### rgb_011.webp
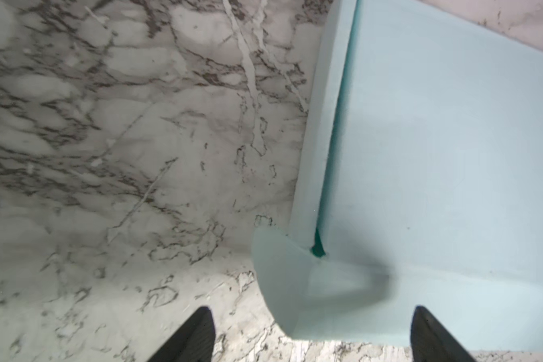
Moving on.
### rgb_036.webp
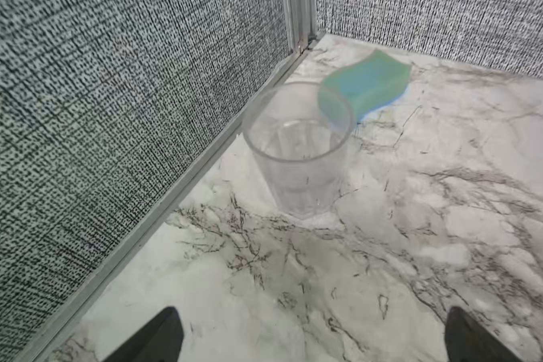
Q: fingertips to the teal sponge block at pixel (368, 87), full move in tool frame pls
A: 0.072m right, 0.027m up and 0.259m forward.
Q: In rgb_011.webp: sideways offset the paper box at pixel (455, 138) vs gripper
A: 0.064m right.
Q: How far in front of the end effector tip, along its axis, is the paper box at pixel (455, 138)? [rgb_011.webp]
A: 0.047m.
